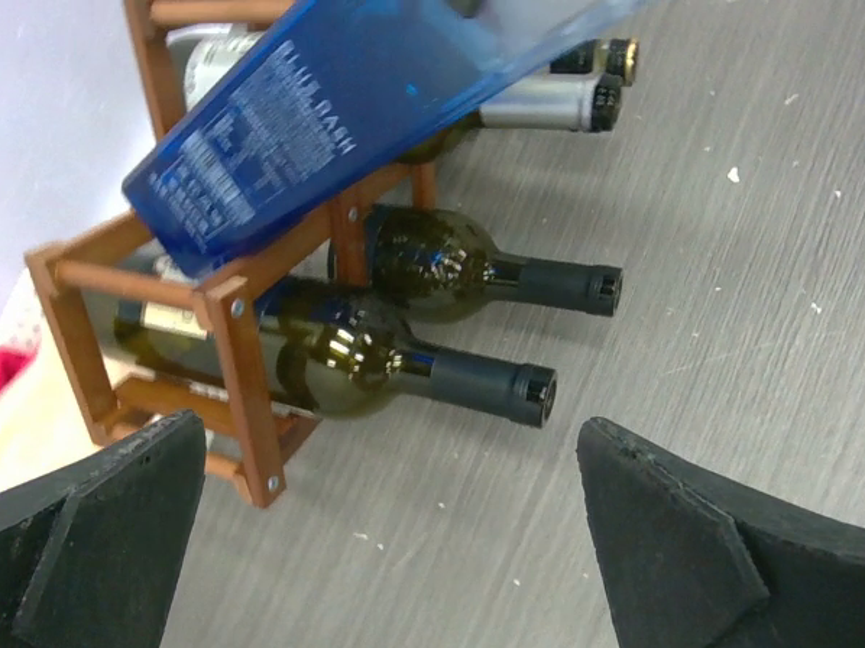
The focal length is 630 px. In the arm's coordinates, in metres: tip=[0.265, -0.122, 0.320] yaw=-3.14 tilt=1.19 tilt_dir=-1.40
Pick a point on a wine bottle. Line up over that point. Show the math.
Wine bottle: at (347, 357)
Spot straight below the gripper: (576, 496)
Gap right in the picture: about -0.082 m
Gap up in the picture: about 0.060 m
Picture right, in the arm's axes = (cos(yaw), sin(yaw)) = (cos(-3.14), sin(-3.14)) = (-1.000, -0.002)
Picture up, in the arm's axes = (-sin(yaw), cos(yaw)) = (0.002, -1.000)
Move = gap right * picture right + gap up * picture up = -0.082 * (-1.000, -0.002) + 0.060 * (0.002, -1.000) = (0.082, -0.060) m
Goal = tip + move = (0.265, -0.122) + (0.082, -0.060) = (0.347, -0.182) m
Length of the move = sqrt(0.082^2 + (-0.060)^2) = 0.102 m
Lined up before the move (within 0.02 m)? 0.102 >= 0.02, so no
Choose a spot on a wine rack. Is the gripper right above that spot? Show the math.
Wine rack: at (74, 263)
Spot straight below the gripper: (576, 496)
Gap right in the picture: about -0.207 m
Gap up in the picture: about 0.107 m
Picture right, in the arm's axes = (cos(yaw), sin(yaw)) = (cos(-3.14), sin(-3.14)) = (-1.000, -0.002)
Picture up, in the arm's axes = (-sin(yaw), cos(yaw)) = (0.002, -1.000)
Move = gap right * picture right + gap up * picture up = -0.207 * (-1.000, -0.002) + 0.107 * (0.002, -1.000) = (0.207, -0.107) m
Goal = tip + move = (0.265, -0.122) + (0.207, -0.107) = (0.472, -0.229) m
Length of the move = sqrt(0.207^2 + (-0.107)^2) = 0.233 m
Lined up (within 0.02 m)? 0.233 >= 0.02, so no
